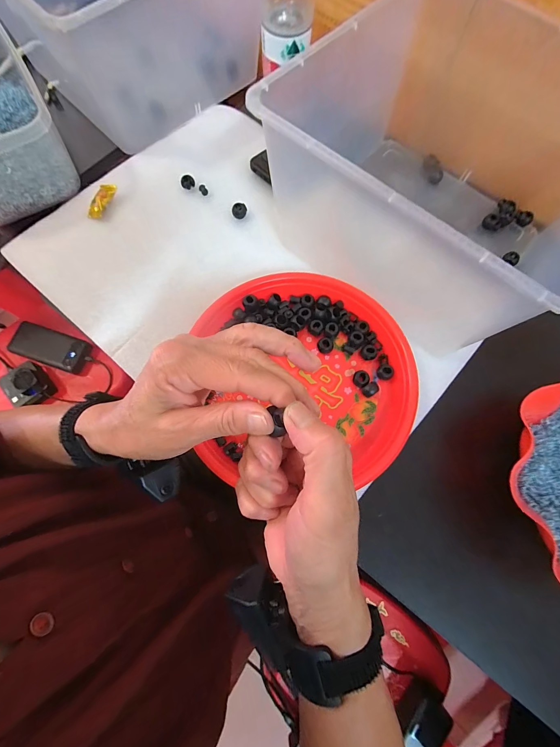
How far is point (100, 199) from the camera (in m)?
0.386
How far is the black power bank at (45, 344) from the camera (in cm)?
62.8
